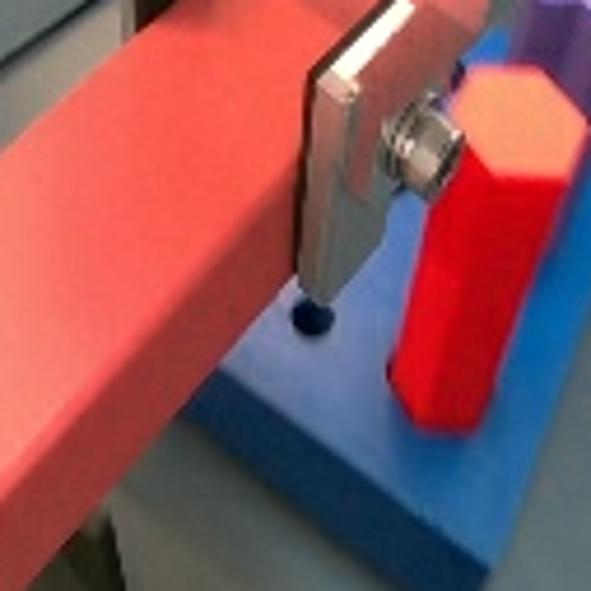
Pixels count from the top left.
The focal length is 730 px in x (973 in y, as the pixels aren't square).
I'd like the distance from the camera to point x=262, y=551.
1: 517 mm
2: 311 mm
Answer:
2
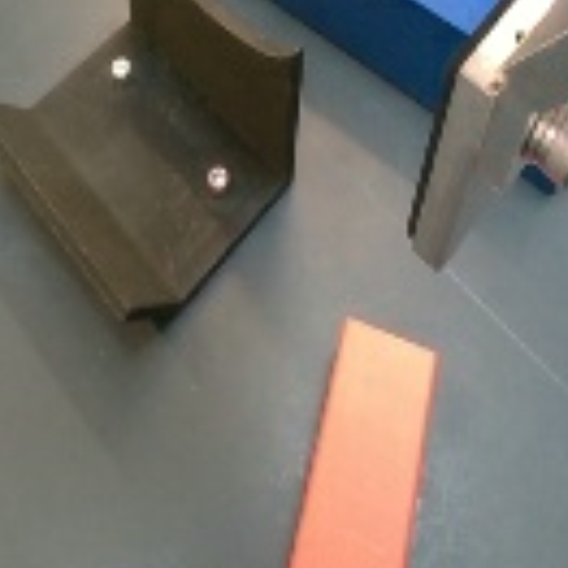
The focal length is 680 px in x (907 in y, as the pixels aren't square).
I'd like the distance from the camera to point x=474, y=388.
1: 483 mm
2: 309 mm
3: 198 mm
4: 127 mm
Answer:
2
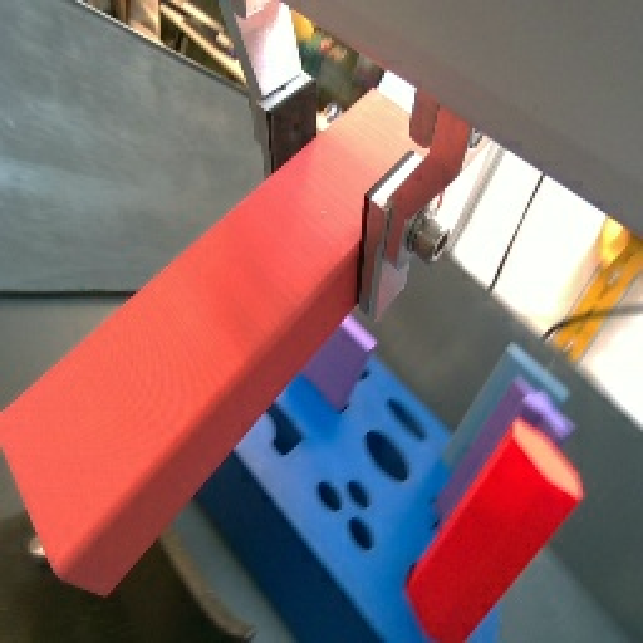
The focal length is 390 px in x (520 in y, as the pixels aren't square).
I'd like the distance from the camera to point x=292, y=513.
1: 55 mm
2: 27 mm
3: 114 mm
4: 234 mm
Answer:
4
